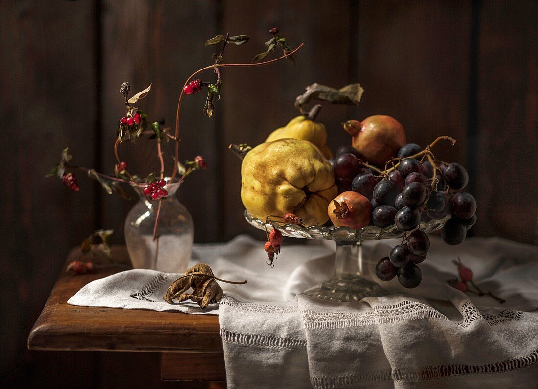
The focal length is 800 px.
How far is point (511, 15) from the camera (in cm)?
106.7
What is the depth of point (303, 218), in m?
0.819
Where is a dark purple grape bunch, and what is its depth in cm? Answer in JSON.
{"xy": [410, 203], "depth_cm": 76.4}
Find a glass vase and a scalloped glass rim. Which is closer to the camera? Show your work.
Glass vase: at (166, 234), depth ≈ 91.2 cm
Scalloped glass rim: at (342, 231), depth ≈ 78.6 cm
Comparison: 78.6 < 91.2
Closer to the camera: scalloped glass rim
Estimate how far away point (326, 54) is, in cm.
109.5
